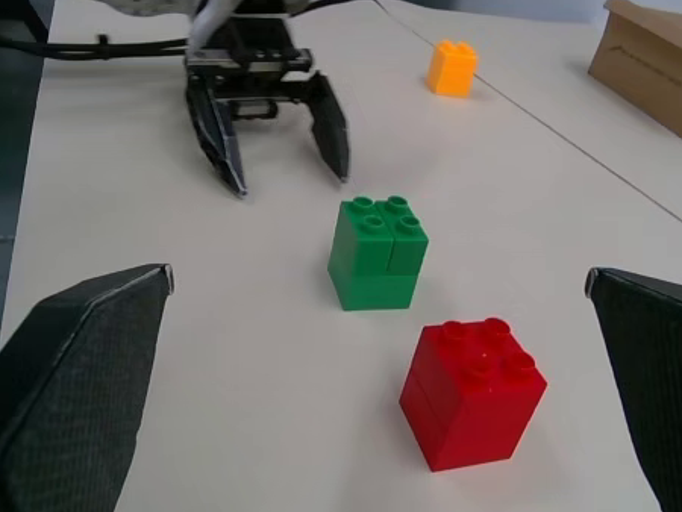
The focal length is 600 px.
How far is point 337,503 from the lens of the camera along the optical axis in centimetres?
17.7

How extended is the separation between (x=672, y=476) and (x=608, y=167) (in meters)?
0.405

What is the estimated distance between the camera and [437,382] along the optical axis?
0.188 meters

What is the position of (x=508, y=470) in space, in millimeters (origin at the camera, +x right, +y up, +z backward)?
(55, -70, -197)

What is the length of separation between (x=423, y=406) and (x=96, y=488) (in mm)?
138

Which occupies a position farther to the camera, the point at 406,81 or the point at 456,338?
the point at 406,81

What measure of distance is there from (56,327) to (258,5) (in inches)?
10.57

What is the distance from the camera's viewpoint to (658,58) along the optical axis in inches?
21.99

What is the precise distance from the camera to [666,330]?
0.256ft

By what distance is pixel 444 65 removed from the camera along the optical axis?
0.498m

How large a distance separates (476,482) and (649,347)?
12.3cm

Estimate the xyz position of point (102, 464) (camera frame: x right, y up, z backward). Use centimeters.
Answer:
(-2.9, -2.5, -7.3)

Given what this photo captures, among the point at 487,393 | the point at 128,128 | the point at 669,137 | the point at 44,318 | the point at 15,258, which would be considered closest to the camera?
the point at 44,318

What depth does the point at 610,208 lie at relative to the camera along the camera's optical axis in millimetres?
380

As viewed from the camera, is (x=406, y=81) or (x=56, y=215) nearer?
(x=56, y=215)

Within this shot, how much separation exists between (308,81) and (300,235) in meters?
0.114

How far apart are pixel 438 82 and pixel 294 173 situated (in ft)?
0.718

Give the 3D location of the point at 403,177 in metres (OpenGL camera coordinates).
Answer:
(0.038, 0.048, -0.363)

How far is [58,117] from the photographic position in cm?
35.1

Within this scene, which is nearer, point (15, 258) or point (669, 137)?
point (15, 258)

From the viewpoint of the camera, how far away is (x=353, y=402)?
0.692 ft

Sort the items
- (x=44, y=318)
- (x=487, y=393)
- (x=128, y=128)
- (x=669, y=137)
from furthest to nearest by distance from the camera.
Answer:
1. (x=669, y=137)
2. (x=128, y=128)
3. (x=487, y=393)
4. (x=44, y=318)

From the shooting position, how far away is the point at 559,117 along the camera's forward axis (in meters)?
0.515
